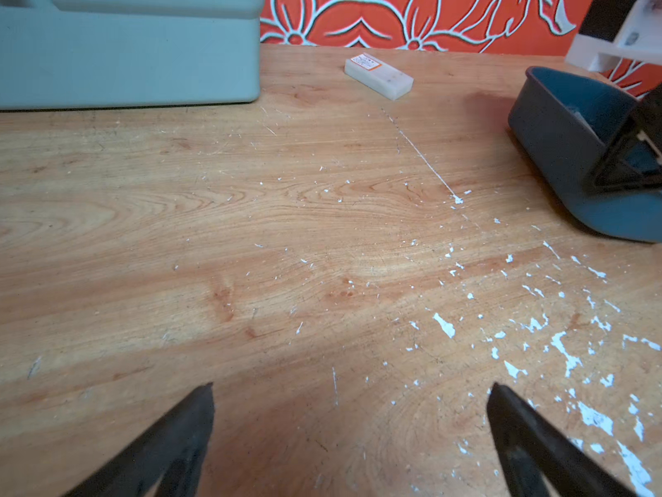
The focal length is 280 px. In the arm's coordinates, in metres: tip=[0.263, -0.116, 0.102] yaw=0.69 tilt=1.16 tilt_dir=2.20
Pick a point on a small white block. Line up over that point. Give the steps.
Small white block: at (387, 80)
Spot straight below the gripper: (327, 434)
Error right in the image ≈ 0.066 m
Error up in the image ≈ 0.397 m
Image right, in the arm's axes = (cos(yaw), sin(yaw)) = (cos(0.69), sin(0.69)) = (0.771, 0.637)
Image up, in the arm's axes = (-sin(yaw), cos(yaw)) = (-0.637, 0.771)
Move = error right × image right + error up × image up = 0.066 × (0.771, 0.637) + 0.397 × (-0.637, 0.771) = (-0.202, 0.348) m
Target = tip + move = (0.263, -0.116) + (-0.202, 0.348) = (0.061, 0.232) m
Length of the move = √((-0.202)² + 0.348²) = 0.402 m
Lined up before moving (within 0.02 m)? 0.402 ≥ 0.02, so no
